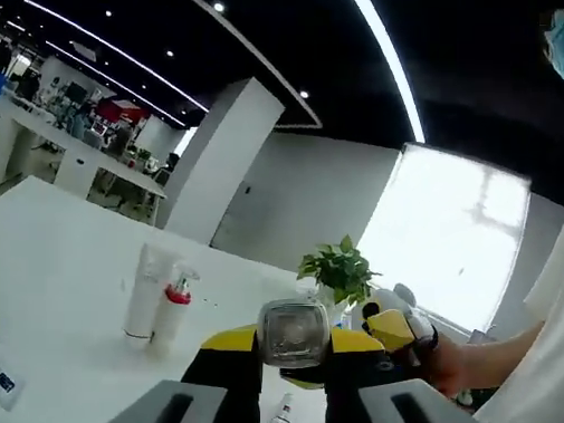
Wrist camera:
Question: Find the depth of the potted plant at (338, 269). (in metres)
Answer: 1.02

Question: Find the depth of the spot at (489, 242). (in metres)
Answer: 1.64

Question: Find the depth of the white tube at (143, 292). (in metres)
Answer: 0.28

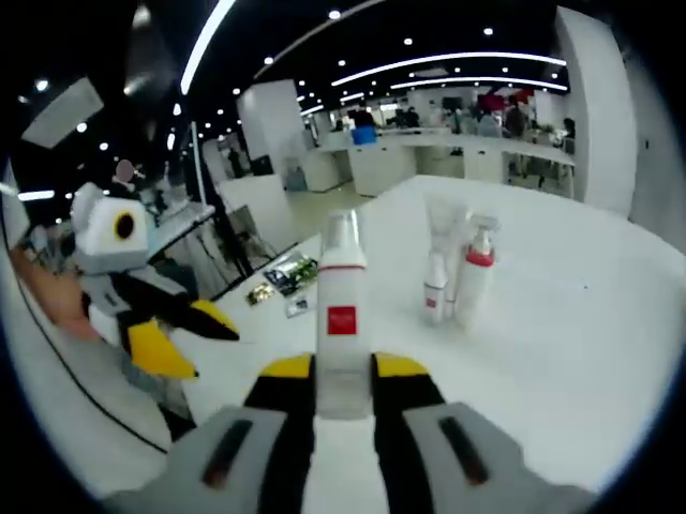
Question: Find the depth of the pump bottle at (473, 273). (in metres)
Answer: 0.24

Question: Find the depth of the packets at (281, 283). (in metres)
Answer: 0.49

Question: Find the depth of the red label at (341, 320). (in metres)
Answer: 0.11

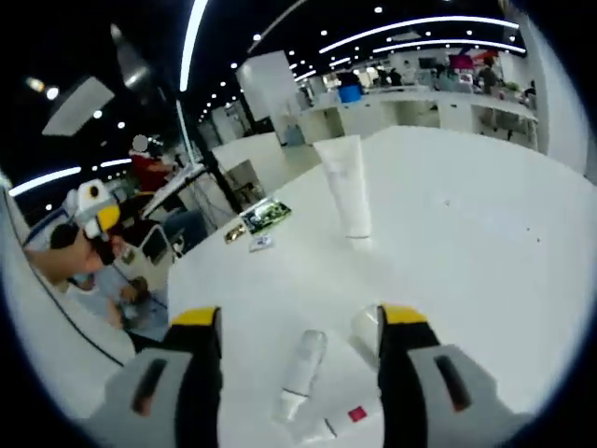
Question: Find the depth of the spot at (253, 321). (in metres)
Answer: 0.27

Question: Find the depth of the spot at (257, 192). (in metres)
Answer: 2.17

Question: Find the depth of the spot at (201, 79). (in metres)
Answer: 3.30

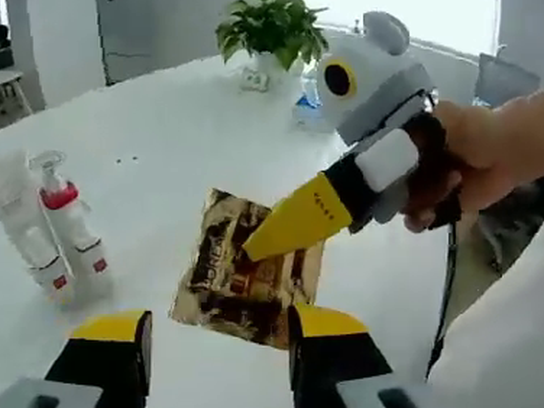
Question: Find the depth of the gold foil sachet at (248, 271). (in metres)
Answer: 0.13

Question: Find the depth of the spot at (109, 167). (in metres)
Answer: 0.53

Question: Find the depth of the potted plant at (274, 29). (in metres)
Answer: 0.83

